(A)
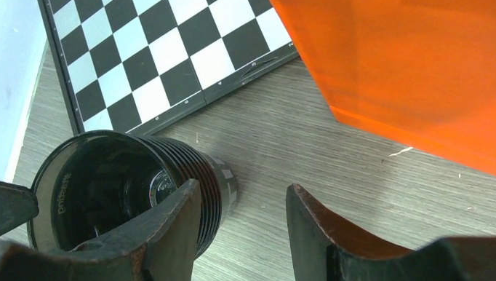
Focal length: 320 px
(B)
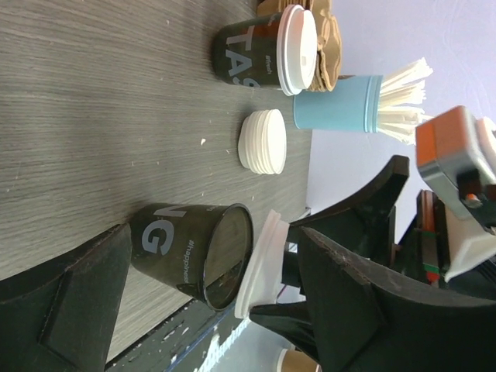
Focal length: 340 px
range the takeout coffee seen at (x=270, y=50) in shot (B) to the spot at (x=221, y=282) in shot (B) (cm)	22.6
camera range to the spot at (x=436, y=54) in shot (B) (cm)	75.3
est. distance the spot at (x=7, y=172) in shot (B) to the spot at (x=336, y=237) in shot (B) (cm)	24.1
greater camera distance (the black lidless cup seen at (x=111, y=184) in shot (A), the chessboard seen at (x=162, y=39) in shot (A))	chessboard
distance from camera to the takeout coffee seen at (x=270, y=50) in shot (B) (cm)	33.5
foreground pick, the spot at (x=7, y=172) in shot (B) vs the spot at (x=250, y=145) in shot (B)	spot at (x=7, y=172) in shot (B)
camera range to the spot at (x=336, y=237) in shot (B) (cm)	28.1
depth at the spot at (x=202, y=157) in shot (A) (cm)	19.7
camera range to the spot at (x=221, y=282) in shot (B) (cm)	27.5
